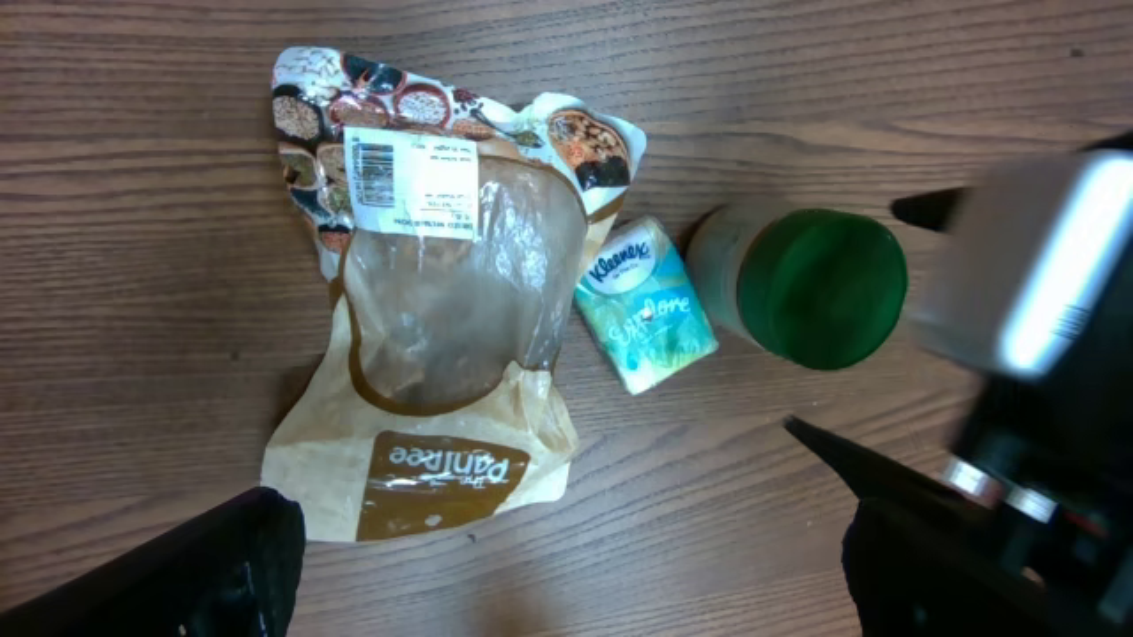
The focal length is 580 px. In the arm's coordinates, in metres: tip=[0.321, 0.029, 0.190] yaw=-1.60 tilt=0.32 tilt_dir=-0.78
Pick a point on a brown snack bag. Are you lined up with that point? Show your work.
Brown snack bag: at (457, 191)
Going straight down, the gripper lands at: (485, 318)
Gap right in the picture ≈ -0.011 m
Gap up in the picture ≈ 0.052 m
Picture right, in the arm's axes = (cos(yaw), sin(yaw)) = (cos(-1.60), sin(-1.60)) = (-0.029, -1.000)
Picture up, in the arm's axes = (-sin(yaw), cos(yaw)) = (1.000, -0.029)
Move = gap right × picture right + gap up × picture up = -0.011 × (-0.029, -1.000) + 0.052 × (1.000, -0.029) = (0.052, 0.009) m
New position = tip + move = (0.321, 0.029) + (0.052, 0.009) = (0.373, 0.038) m
Distance to move = √(0.052² + 0.009²) = 0.053 m
Lined up (within 0.02 m)? 0.053 ≥ 0.02, so no
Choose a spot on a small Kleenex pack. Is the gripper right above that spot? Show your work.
Small Kleenex pack: at (634, 294)
Going straight down, the gripper lands at: (485, 318)
Gap right in the picture ≈ 0.072 m
Gap up in the picture ≈ 0.005 m
Picture right, in the arm's axes = (cos(yaw), sin(yaw)) = (cos(-1.60), sin(-1.60)) = (-0.029, -1.000)
Picture up, in the arm's axes = (-sin(yaw), cos(yaw)) = (1.000, -0.029)
Move = gap right × picture right + gap up × picture up = 0.072 × (-0.029, -1.000) + 0.005 × (1.000, -0.029) = (0.003, -0.072) m
New position = tip + move = (0.321, 0.029) + (0.003, -0.072) = (0.324, -0.043) m
Distance to move = √(0.003² + (-0.072)²) = 0.072 m
Lined up (within 0.02 m)? 0.072 ≥ 0.02, so no
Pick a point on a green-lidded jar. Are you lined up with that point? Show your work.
Green-lidded jar: at (797, 268)
Going straight down, the gripper lands at: (485, 318)
Gap right in the picture ≈ 0.119 m
Gap up in the picture ≈ 0.024 m
Picture right, in the arm's axes = (cos(yaw), sin(yaw)) = (cos(-1.60), sin(-1.60)) = (-0.029, -1.000)
Picture up, in the arm's axes = (-sin(yaw), cos(yaw)) = (1.000, -0.029)
Move = gap right × picture right + gap up × picture up = 0.119 × (-0.029, -1.000) + 0.024 × (1.000, -0.029) = (0.021, -0.120) m
New position = tip + move = (0.321, 0.029) + (0.021, -0.120) = (0.342, -0.091) m
Distance to move = √(0.021² + (-0.120)²) = 0.122 m
Lined up (within 0.02 m)? 0.122 ≥ 0.02, so no
